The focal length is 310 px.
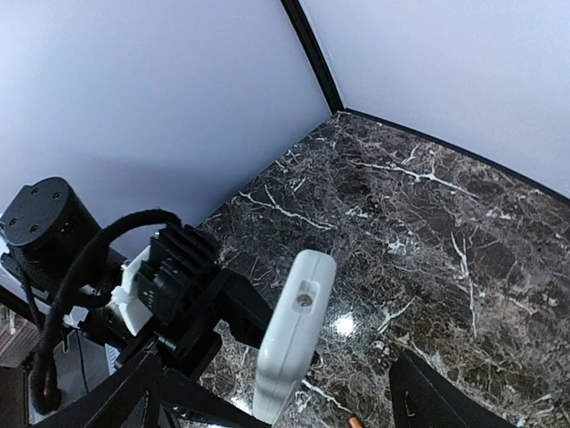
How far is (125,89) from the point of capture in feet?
1.775

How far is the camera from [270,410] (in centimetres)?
12.2

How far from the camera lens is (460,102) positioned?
1.526ft

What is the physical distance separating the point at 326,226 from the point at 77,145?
1.744 ft

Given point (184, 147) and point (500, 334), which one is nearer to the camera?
point (500, 334)

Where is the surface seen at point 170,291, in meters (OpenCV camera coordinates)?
(-0.042, 0.030, 0.113)

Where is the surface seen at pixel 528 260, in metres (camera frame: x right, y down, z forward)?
(0.364, 0.066, 0.334)

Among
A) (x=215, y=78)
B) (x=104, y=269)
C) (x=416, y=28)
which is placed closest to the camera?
(x=104, y=269)

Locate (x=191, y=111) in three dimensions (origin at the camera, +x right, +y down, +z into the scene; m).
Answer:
(-0.191, -0.232, 0.639)

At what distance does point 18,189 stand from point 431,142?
0.881m

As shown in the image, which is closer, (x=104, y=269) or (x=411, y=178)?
(x=104, y=269)

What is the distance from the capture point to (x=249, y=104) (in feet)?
2.322

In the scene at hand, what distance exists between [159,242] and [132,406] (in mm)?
65

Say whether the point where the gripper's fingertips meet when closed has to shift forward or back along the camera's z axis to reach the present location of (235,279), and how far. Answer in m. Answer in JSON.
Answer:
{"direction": "forward", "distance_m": 0.109}

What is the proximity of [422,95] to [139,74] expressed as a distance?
1.909 feet

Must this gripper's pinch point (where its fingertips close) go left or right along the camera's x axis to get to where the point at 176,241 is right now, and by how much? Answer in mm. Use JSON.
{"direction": "left", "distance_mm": 41}

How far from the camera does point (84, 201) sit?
0.589 m

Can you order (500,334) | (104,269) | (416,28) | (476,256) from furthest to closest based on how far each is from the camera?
1. (416,28)
2. (476,256)
3. (500,334)
4. (104,269)

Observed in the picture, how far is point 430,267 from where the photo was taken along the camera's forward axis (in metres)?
0.410

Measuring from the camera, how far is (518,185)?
41.0 cm

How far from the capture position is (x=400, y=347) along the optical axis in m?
0.358

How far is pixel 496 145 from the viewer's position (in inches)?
17.74

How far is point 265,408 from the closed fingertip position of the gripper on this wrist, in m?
0.046

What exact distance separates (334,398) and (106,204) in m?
0.600

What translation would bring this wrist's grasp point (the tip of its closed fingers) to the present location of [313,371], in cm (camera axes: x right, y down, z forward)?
(5.2, 16.7, 29.5)

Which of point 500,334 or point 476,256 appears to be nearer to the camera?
point 500,334

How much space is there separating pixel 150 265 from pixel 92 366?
67.5 centimetres
